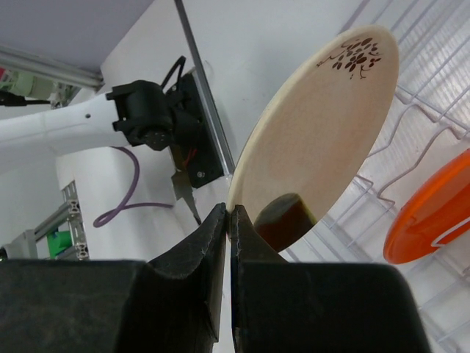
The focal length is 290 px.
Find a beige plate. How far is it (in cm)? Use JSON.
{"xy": [313, 135], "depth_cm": 18.0}
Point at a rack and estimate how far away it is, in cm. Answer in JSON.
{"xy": [427, 126], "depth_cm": 30.5}
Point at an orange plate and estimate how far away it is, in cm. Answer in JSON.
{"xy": [435, 216], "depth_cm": 28.3}
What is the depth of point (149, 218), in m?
0.592
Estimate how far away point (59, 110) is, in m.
0.370
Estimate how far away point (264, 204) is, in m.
0.180
